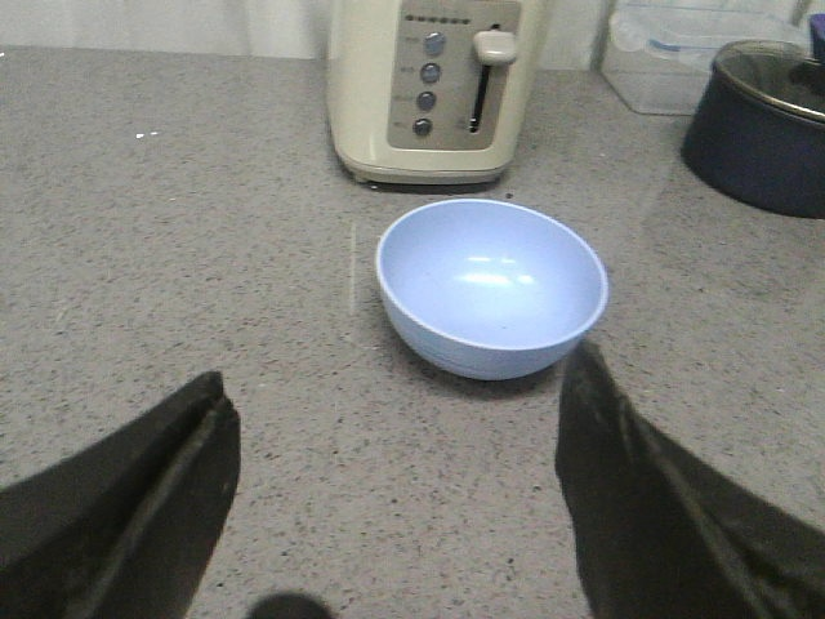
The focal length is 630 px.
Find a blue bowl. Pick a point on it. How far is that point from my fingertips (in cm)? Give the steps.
Where the fingertips would meet: at (410, 464), depth ~ 11.6 cm
Blue bowl: at (494, 289), depth ~ 41.3 cm
Forward = object depth - fingertip depth = 41.3 - 11.6 = 29.7 cm
Right of the fingertips ~ 5.3 cm
Down from the fingertips ~ -2.9 cm
Straight-line distance = sqrt(forward**2 + right**2 + down**2) = sqrt(29.7**2 + 5.3**2 + (-2.9)**2) = 30.3 cm
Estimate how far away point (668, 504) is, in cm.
8.1
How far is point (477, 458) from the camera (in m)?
0.330
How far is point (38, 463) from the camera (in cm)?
30.5
